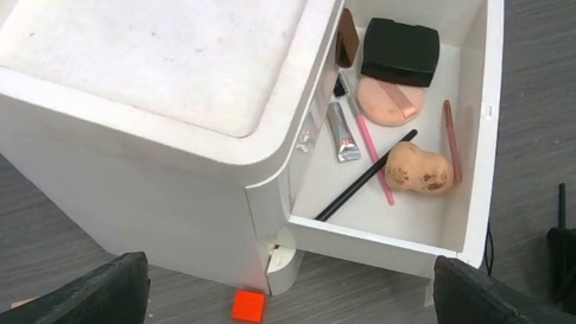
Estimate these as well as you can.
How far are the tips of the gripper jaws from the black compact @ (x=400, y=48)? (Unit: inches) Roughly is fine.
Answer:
14 inches.
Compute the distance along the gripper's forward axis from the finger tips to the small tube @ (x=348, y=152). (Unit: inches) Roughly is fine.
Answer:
9 inches.
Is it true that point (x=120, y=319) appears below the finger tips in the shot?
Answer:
Yes.
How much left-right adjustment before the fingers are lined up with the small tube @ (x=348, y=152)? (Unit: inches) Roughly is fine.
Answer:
2 inches to the right.
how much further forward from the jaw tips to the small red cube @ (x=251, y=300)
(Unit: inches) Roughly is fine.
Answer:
5 inches.
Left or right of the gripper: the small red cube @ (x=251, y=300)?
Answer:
Left.
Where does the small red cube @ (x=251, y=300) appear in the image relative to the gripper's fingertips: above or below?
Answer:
Below.
